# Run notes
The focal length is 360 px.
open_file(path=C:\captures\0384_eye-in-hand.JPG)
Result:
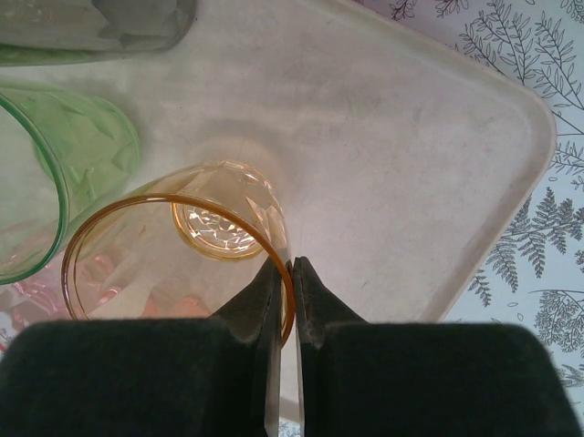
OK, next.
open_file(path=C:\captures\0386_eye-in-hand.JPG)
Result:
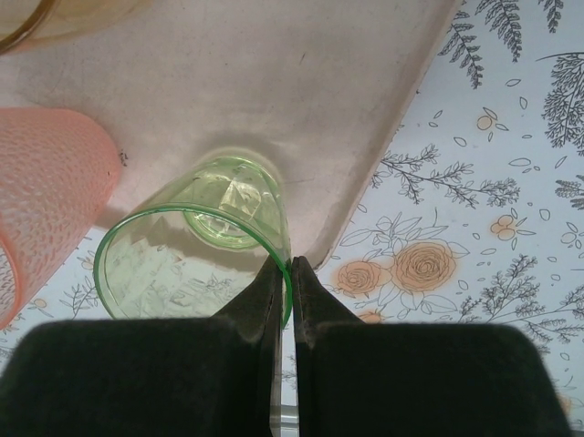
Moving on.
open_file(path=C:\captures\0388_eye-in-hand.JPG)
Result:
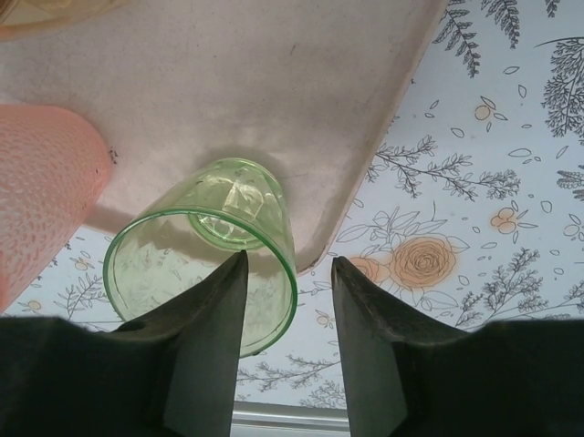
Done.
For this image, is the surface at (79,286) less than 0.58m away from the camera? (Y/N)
Y.

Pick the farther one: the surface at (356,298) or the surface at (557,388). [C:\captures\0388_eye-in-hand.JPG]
surface at (356,298)

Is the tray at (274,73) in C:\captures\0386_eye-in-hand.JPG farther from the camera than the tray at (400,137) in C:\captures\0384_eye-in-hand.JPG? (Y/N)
N.

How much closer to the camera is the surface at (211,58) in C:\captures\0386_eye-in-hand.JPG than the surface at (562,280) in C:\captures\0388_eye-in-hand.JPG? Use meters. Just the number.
0.052

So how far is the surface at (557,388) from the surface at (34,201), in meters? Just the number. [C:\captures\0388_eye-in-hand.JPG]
0.150

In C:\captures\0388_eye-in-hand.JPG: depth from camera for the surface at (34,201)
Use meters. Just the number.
0.126

